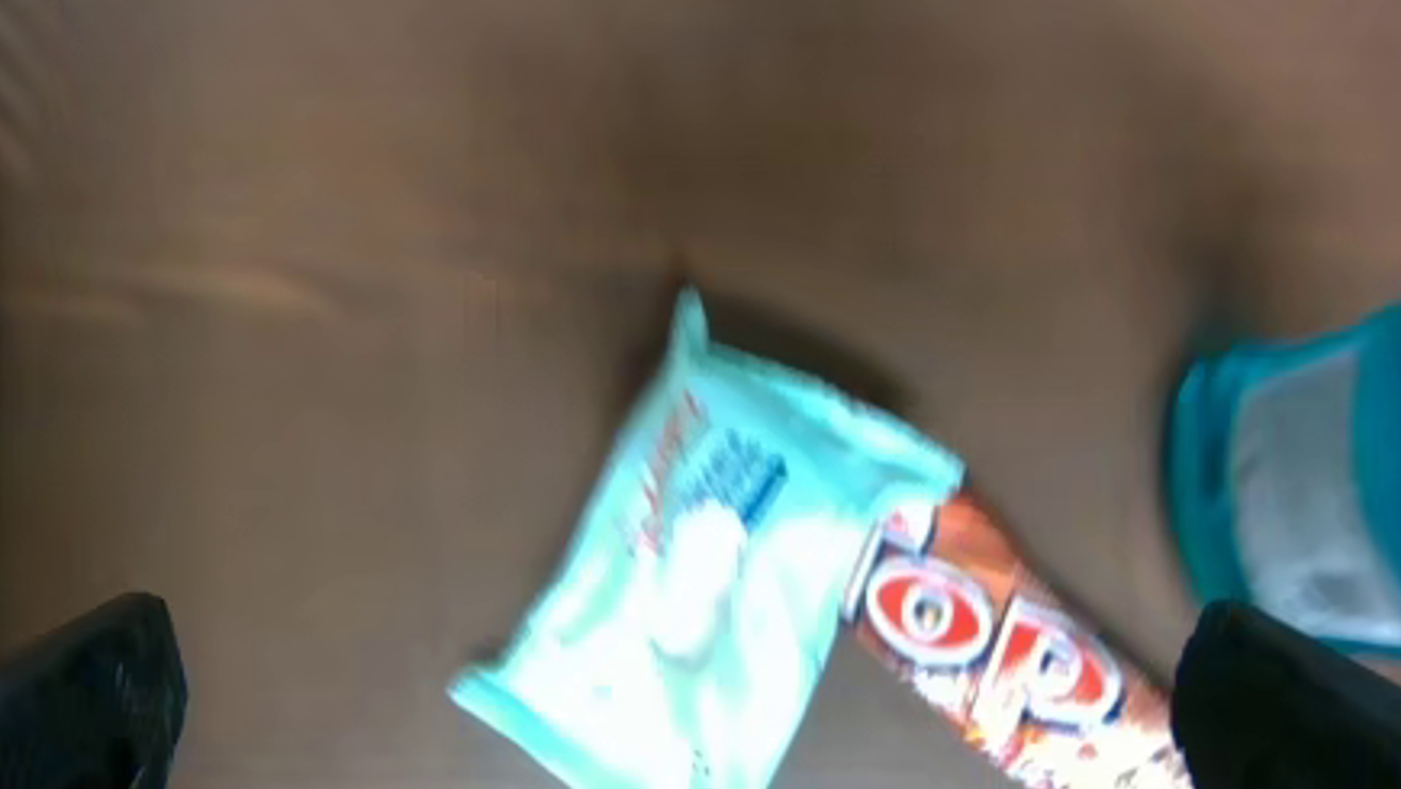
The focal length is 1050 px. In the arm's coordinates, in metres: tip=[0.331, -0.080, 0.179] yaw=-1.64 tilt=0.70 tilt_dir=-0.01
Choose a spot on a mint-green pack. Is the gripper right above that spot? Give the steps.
Mint-green pack: at (645, 687)
Going straight down, the gripper lands at: (698, 587)
Gap right in the picture ≈ -0.013 m
Gap up in the picture ≈ -0.025 m
Picture right, in the arm's axes = (cos(yaw), sin(yaw)) = (cos(-1.64), sin(-1.64)) = (-0.069, -0.998)
Picture up, in the arm's axes = (-sin(yaw), cos(yaw)) = (0.998, -0.069)
Move = gap right * picture right + gap up * picture up = -0.013 * (-0.069, -0.998) + (-0.025) * (0.998, -0.069) = (-0.024, 0.015) m
New position = tip + move = (0.331, -0.080) + (-0.024, 0.015) = (0.307, -0.065) m
Length of the move = sqrt((-0.024)^2 + 0.015^2) = 0.028 m
Lined up (within 0.02 m)? 0.028 >= 0.02, so no
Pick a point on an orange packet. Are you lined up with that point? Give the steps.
Orange packet: at (954, 613)
Going straight down, the gripper lands at: (698, 587)
Gap right in the picture ≈ 0.065 m
Gap up in the picture ≈ -0.007 m
Picture right, in the arm's axes = (cos(yaw), sin(yaw)) = (cos(-1.64), sin(-1.64)) = (-0.069, -0.998)
Picture up, in the arm's axes = (-sin(yaw), cos(yaw)) = (0.998, -0.069)
Move = gap right * picture right + gap up * picture up = 0.065 * (-0.069, -0.998) + (-0.007) * (0.998, -0.069) = (-0.011, -0.064) m
New position = tip + move = (0.331, -0.080) + (-0.011, -0.064) = (0.320, -0.144) m
Length of the move = sqrt((-0.011)^2 + (-0.064)^2) = 0.065 m
Lined up (within 0.02 m)? 0.065 >= 0.02, so no
